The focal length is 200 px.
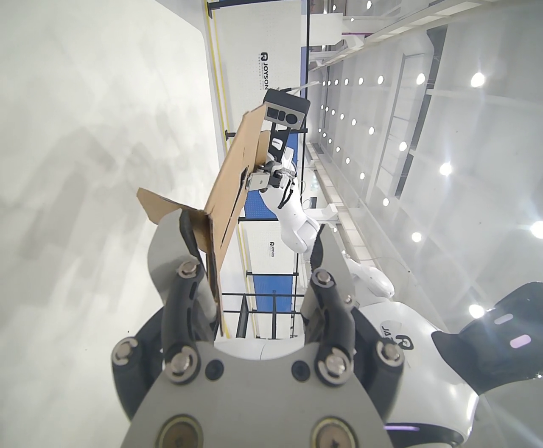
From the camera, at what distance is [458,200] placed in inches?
121.73

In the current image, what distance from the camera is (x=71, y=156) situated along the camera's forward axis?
0.184m

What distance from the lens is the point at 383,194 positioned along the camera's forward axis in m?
4.984

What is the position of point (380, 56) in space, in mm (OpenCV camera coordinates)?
(2885, -4074, 4524)

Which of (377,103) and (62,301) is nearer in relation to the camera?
(62,301)

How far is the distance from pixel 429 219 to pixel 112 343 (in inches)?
188.75

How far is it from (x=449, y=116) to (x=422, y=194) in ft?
4.518

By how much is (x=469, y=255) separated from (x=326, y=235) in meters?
4.292

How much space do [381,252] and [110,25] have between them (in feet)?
18.698

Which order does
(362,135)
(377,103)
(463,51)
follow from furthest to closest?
(362,135)
(377,103)
(463,51)

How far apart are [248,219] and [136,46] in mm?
3446

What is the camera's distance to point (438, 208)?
3465 mm

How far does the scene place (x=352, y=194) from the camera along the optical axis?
20.087 feet

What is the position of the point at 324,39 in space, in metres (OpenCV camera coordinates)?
(1.268, -3.675, 3.750)

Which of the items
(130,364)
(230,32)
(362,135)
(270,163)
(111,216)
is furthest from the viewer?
(362,135)

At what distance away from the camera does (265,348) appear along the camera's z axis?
1.827 feet

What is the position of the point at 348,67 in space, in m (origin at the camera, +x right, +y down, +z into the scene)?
(2.589, -4.668, 5.679)

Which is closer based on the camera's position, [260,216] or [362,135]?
[260,216]

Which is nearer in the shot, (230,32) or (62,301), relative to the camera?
(62,301)

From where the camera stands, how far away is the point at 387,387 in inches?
2.37

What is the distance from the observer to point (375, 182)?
5.107 meters

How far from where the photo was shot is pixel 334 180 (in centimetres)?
662.7

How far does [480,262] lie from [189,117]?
13.764 ft
